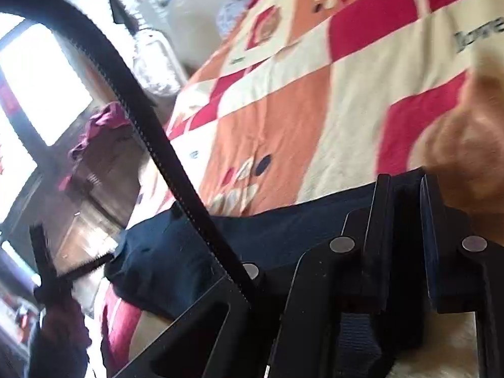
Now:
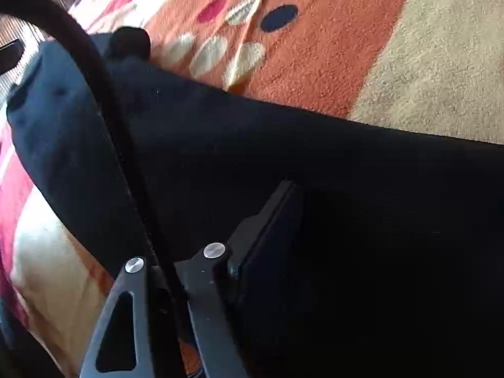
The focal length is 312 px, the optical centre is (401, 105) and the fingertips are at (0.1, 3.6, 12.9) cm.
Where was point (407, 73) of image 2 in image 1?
[323, 165]
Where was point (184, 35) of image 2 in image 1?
[216, 196]
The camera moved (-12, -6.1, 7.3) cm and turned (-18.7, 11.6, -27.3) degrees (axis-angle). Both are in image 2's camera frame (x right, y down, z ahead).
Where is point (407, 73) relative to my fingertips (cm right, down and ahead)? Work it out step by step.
Same point in image 1: (323, 165)
Lens distortion: small
With the camera's turn undone = (323, 165) rotated by (18.7, -11.6, 27.3) degrees = (256, 4)
Disparity in x = 256 − 407 = -151 px
Pixels from centre = 256 − 401 = -145 px
Depth = (focal length × move right − pixels from centre × move ahead) ÷ disparity = (312 × (-12) − (-145) × 7.3) ÷ (-151) = (-3744 − (-1058.5)) ÷ (-151) = -2685.5 ÷ (-151) = 17.8 cm
Right of the camera = (x − centre x) × depth ÷ focal length = (407 − 401) × 17.8 ÷ 312 = 0.3 cm
Down from the camera = (y − centre y) × depth ÷ focal length = (73 − 105) × 17.8 ÷ 312 = -1.8 cm
From the fingertips = (right, down, depth) − fingertips = (0.3, -1.8, 17.8) − (0.1, 3.6, 12.9) = (0.2, -5.4, 4.9) cm
Would the fingertips close on that exact spot? no
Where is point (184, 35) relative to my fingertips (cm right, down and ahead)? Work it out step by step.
Same point in image 1: (216, 196)
Lens distortion: too large to triangulate
Depth by eye ≈ 20.6 cm
Right of the camera ≈ -17.9 cm
Down from the camera ≈ -5.8 cm
From the fingertips = (right, down, depth) − fingertips = (-17.9, -5.8, 20.6) − (0.1, 3.6, 12.9) = (-18.0, -9.4, 7.7) cm
Would the fingertips close on that exact spot? no
